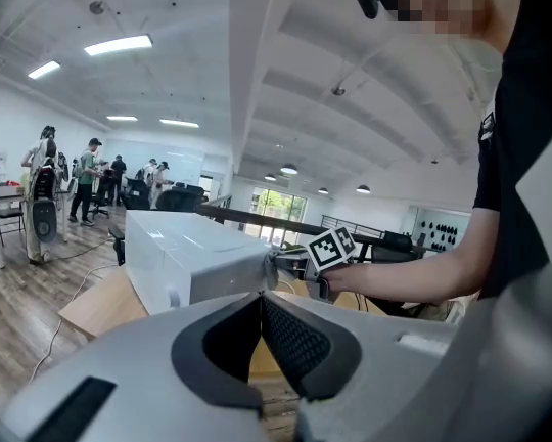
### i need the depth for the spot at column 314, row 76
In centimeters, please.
about 225.1 centimeters

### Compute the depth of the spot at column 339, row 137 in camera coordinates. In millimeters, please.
about 4256 millimeters

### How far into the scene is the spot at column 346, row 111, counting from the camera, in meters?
about 3.073 meters

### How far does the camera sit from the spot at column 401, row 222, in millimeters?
about 4915 millimeters

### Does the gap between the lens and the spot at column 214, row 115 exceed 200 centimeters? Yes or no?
yes

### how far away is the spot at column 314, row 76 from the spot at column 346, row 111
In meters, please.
about 1.249 meters

